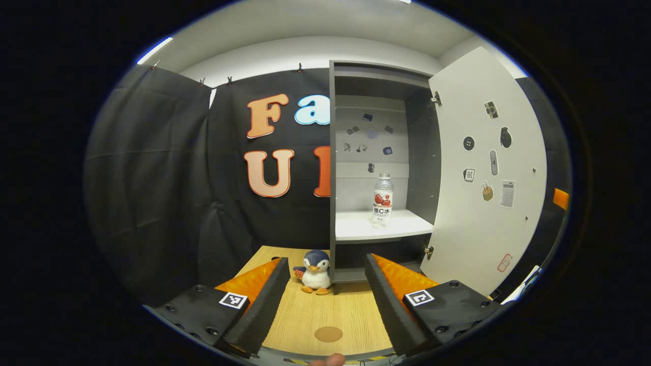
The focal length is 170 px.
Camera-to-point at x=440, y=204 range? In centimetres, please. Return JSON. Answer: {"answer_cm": 44}
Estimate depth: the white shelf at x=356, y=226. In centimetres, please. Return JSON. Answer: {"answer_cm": 54}
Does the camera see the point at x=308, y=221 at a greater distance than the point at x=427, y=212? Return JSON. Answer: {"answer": true}
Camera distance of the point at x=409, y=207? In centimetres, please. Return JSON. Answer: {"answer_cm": 70}
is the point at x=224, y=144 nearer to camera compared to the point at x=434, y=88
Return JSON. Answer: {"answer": false}
